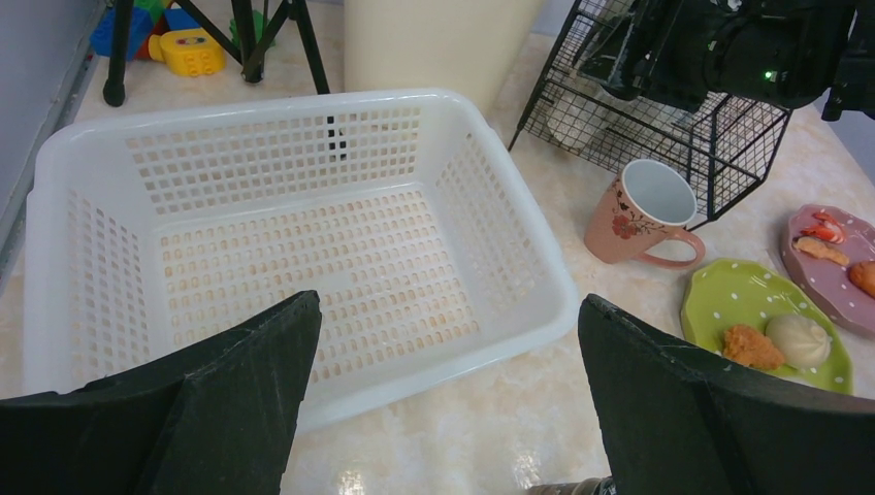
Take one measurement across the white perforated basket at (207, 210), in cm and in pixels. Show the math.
True size ~ 35.1 cm
Edges: (26, 289), (554, 241)
Apparent size = sqrt((554 - 26)**2 + (289 - 241)**2) = 530 px
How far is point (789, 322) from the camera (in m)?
0.471
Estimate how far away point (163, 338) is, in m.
0.354
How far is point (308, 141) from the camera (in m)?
0.401
